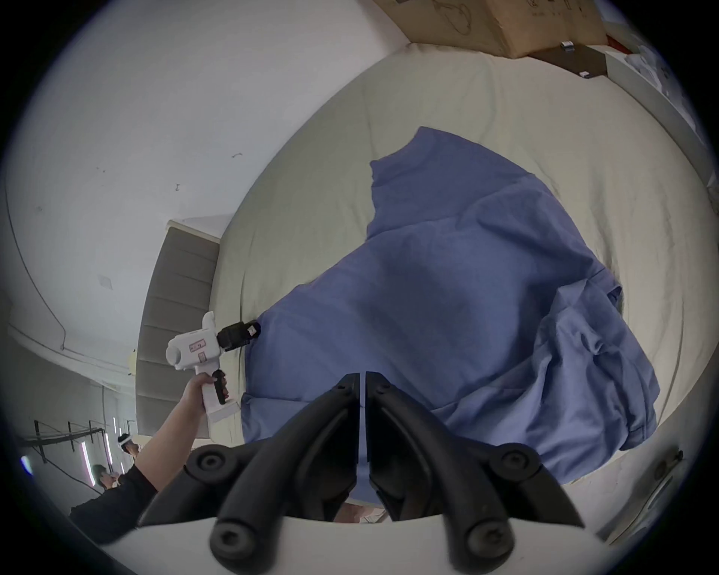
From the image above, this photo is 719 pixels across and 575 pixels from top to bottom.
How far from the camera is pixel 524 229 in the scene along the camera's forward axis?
163mm

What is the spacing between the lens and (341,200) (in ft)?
1.187

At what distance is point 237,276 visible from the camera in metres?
0.647

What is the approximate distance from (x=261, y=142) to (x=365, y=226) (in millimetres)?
878

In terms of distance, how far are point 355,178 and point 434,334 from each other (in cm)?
30.3

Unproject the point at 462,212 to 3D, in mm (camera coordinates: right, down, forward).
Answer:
(115, -84, 212)

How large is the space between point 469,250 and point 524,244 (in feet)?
0.190

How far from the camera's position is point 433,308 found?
210 mm

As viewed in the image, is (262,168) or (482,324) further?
(262,168)

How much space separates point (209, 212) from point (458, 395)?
1389 millimetres

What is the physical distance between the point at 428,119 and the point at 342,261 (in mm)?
294

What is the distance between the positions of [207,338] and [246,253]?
36.5cm

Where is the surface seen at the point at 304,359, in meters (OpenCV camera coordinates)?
(-0.086, 0.113, 0.316)

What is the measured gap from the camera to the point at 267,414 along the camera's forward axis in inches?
13.62

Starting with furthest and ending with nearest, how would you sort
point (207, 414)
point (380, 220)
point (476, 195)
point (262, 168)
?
point (262, 168) > point (207, 414) > point (380, 220) > point (476, 195)

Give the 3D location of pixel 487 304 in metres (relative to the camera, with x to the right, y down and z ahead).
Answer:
(0.118, 0.016, 0.174)

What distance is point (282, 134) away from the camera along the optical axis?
0.765m

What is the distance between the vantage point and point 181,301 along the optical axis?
82.8 cm

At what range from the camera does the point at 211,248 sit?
108.9 cm

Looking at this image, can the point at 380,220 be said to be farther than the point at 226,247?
No

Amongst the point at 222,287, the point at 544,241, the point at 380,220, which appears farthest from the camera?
the point at 222,287

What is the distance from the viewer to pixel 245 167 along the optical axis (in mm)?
854

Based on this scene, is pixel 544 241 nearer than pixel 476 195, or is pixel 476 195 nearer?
pixel 544 241
